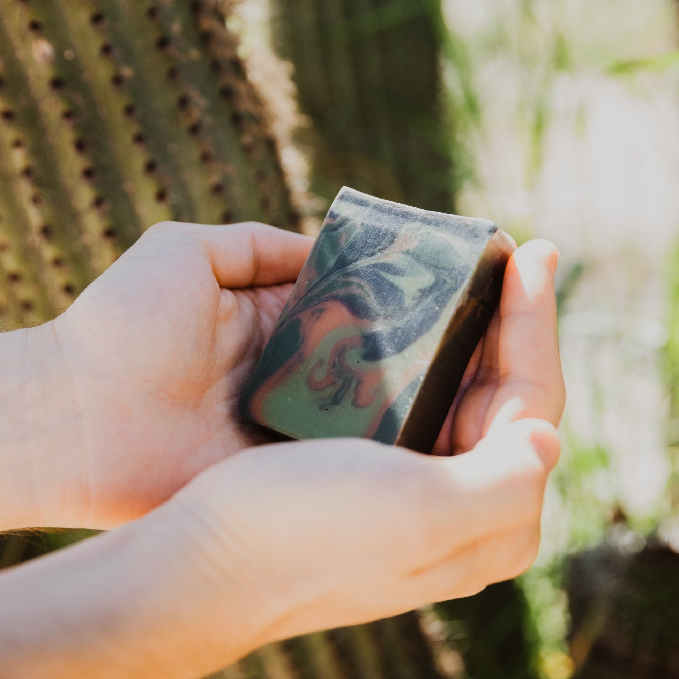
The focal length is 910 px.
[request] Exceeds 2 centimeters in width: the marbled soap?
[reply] yes
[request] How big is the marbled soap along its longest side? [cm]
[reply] 8.0 centimeters
